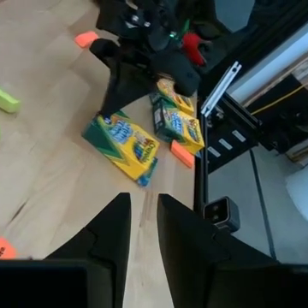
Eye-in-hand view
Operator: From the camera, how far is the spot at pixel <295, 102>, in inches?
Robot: Its depth is about 134.3 inches.
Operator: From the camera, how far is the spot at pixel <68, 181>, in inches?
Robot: Its depth is about 12.2 inches.
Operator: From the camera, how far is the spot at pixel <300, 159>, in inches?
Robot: Its depth is about 155.0 inches.
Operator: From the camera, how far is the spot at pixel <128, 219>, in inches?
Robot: Its depth is about 3.3 inches.
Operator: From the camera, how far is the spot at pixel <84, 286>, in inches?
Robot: Its depth is about 1.4 inches.
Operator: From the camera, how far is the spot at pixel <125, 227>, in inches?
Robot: Its depth is about 3.0 inches.
